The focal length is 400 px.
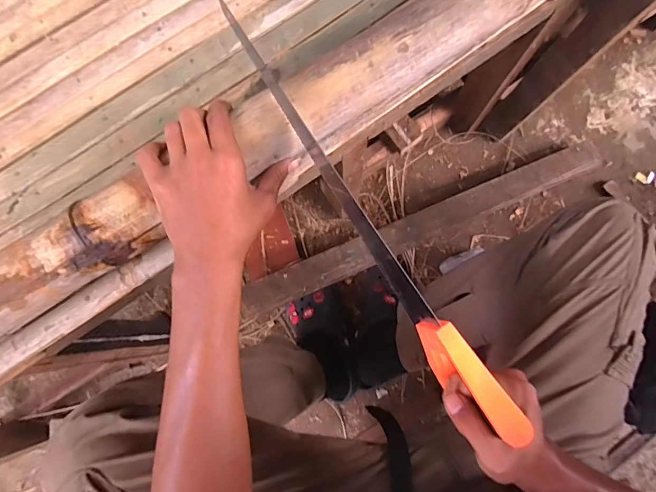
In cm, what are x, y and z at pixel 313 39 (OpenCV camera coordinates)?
(-1.5, -23.1, 45.3)

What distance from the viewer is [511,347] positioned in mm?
545

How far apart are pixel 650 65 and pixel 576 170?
33.1 cm

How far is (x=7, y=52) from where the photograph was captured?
0.459m

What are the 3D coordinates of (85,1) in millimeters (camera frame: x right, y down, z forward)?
(-272, -274, 466)

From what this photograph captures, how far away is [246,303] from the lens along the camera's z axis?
2.449 ft

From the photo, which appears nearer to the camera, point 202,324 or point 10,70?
point 202,324

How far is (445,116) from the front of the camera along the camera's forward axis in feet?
2.744

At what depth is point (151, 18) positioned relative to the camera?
0.462 m

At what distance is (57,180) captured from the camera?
43.3 cm

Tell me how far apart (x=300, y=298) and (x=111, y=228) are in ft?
1.519

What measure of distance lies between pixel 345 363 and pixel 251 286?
224mm

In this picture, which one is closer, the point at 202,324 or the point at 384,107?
the point at 202,324

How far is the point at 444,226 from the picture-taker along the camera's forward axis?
79.7cm

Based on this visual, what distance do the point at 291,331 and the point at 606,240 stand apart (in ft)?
1.877

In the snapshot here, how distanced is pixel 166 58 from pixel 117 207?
7.81 inches

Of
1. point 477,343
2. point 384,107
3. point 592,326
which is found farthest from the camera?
point 477,343

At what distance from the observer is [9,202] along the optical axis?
427mm

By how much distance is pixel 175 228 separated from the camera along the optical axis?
1.100 ft

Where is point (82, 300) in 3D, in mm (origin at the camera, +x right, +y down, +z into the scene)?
(-238, 53, 403)

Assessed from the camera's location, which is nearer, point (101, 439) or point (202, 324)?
point (202, 324)

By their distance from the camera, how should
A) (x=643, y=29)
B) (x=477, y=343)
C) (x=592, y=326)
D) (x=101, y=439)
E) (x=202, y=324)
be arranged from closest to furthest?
1. (x=202, y=324)
2. (x=101, y=439)
3. (x=592, y=326)
4. (x=477, y=343)
5. (x=643, y=29)

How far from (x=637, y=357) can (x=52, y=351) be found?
68.4 centimetres
